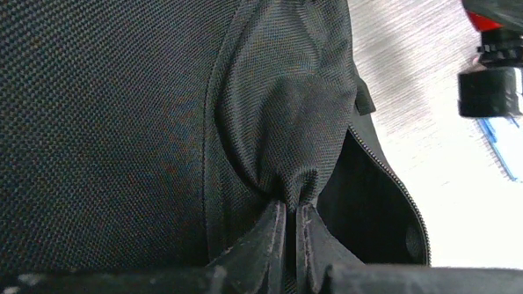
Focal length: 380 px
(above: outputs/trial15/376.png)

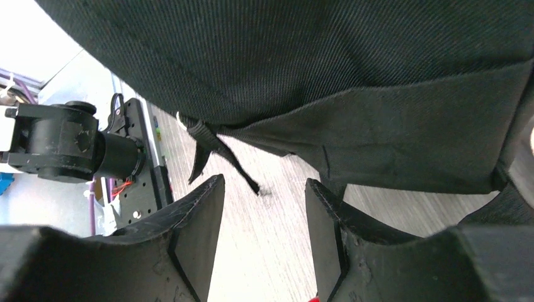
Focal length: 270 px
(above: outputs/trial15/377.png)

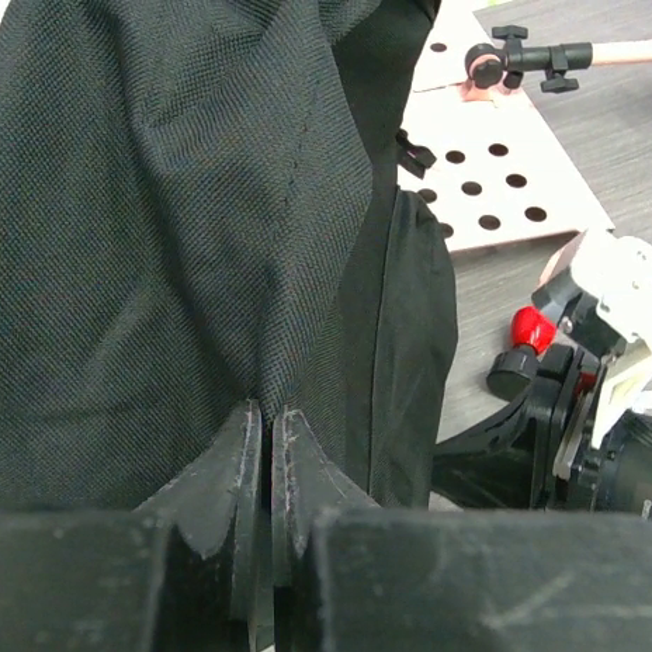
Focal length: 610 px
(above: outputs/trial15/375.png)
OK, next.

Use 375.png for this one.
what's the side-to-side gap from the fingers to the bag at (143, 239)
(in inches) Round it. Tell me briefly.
Looks like 1 inch to the left.
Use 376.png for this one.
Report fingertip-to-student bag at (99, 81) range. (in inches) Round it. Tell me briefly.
Around 3 inches to the student bag at (99, 81).
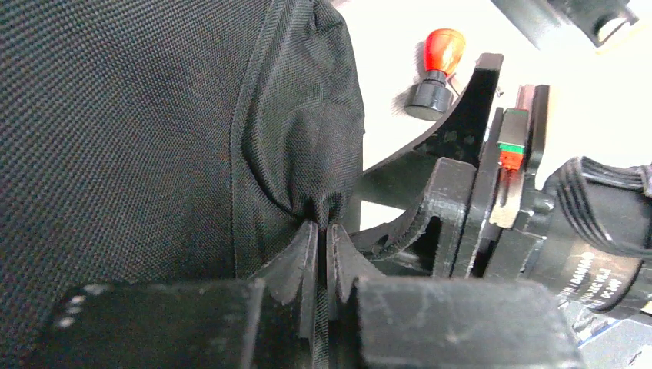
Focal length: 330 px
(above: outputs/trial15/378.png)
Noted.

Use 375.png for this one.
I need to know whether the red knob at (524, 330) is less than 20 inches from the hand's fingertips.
Yes.
